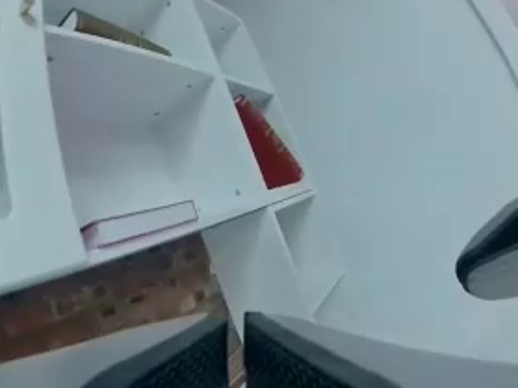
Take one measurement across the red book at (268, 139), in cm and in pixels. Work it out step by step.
Real size ≈ 21.5 cm
Endpoints: (256, 108), (286, 184)
Size in the image = √((286 − 256)² + (184 − 108)²) = 82 px
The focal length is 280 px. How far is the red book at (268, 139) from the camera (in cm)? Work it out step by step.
Depth = focal length × real size ÷ size in the image = 280 × 21.5 ÷ 82 = 73.4 cm
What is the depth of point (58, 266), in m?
0.234
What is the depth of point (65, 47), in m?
0.364
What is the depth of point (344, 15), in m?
1.004
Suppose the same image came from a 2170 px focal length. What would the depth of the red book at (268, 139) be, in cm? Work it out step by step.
Depth = focal length × real size ÷ size in the image = 2170 × 21.5 ÷ 82 = 569.0 cm
